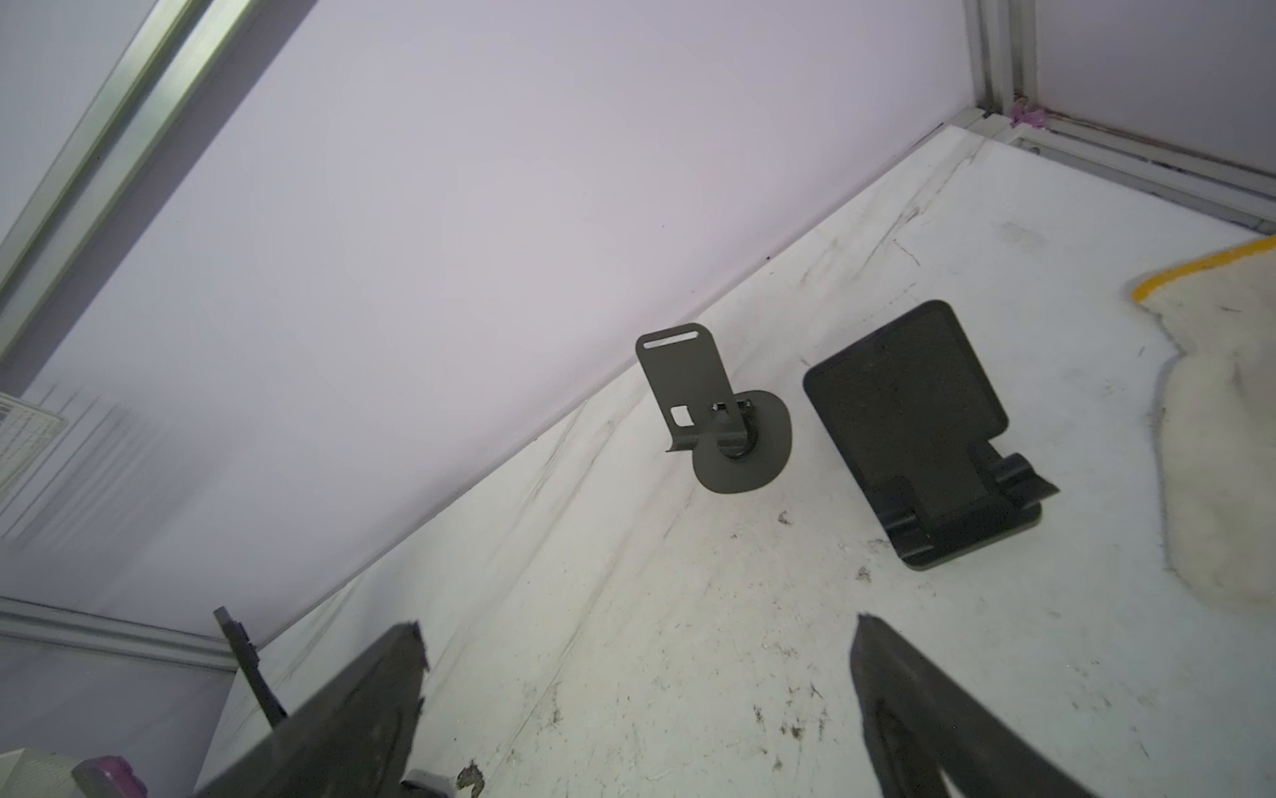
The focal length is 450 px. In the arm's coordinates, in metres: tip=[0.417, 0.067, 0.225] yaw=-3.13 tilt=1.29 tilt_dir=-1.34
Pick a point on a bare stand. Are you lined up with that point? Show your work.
Bare stand: pixel (718, 414)
Going straight down, the gripper lands at: (883, 747)
Gap right in the picture ≈ -0.028 m
Gap up in the picture ≈ 0.167 m
Picture right, in the arm's axes = (cos(yaw), sin(yaw)) = (cos(-3.13), sin(-3.13)) = (-1.000, -0.012)
Picture up, in the arm's axes = (-sin(yaw), cos(yaw)) = (0.012, -1.000)
Move = gap right × picture right + gap up × picture up = -0.028 × (-1.000, -0.012) + 0.167 × (0.012, -1.000) = (0.030, -0.167) m
Goal = tip + move = (0.417, 0.067) + (0.030, -0.167) = (0.447, -0.100) m
Distance to move = √(0.030² + (-0.167)²) = 0.170 m
Lined up (within 0.02 m)? 0.170 ≥ 0.02, so no
